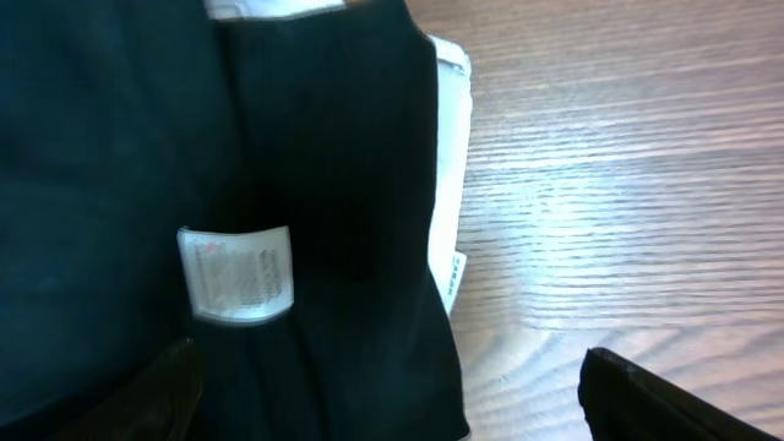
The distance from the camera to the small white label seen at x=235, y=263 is eleven centimetres.
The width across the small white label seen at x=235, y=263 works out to three centimetres.
